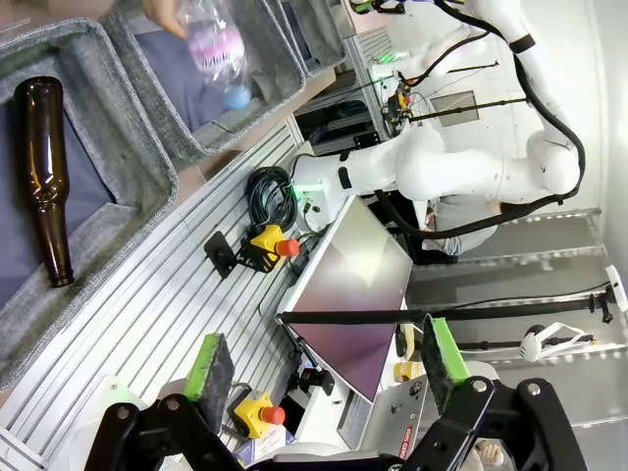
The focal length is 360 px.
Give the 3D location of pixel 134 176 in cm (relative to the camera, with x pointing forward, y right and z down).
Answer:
(35.6, -20.1, -7.2)

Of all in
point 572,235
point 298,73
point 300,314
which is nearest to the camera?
point 298,73

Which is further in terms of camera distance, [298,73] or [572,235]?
[572,235]

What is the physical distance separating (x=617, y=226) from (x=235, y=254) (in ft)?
12.605

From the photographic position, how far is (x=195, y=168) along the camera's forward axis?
461mm

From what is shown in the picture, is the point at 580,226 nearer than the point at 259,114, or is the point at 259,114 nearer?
the point at 259,114

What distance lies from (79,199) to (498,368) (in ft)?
10.020

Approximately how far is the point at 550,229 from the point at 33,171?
4258 millimetres

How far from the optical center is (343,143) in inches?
81.66

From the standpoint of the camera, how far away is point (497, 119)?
3.201 meters

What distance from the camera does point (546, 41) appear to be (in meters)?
2.459

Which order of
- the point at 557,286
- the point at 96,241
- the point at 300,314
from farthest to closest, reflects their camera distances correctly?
the point at 557,286 → the point at 300,314 → the point at 96,241

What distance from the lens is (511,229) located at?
143.43 inches

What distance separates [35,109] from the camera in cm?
22.6

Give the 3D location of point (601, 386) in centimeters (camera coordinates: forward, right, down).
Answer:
(194.2, 221.2, 112.3)

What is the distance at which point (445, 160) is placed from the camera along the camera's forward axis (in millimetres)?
745

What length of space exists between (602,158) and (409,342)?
3.279 meters

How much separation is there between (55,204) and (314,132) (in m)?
2.375

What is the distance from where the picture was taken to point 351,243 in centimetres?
108.2

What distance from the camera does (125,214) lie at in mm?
356

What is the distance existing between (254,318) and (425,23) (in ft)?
11.021

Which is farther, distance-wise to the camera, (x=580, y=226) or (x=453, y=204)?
(x=580, y=226)

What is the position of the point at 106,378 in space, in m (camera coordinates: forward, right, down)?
(0.436, -0.309, 0.203)
